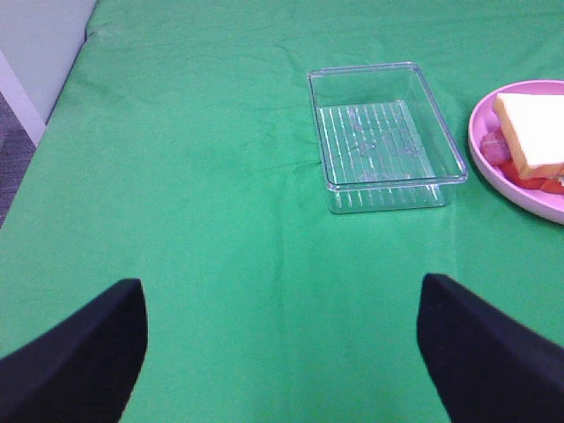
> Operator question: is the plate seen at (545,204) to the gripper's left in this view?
nope
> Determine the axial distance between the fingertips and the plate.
Around 27.6 cm to go.
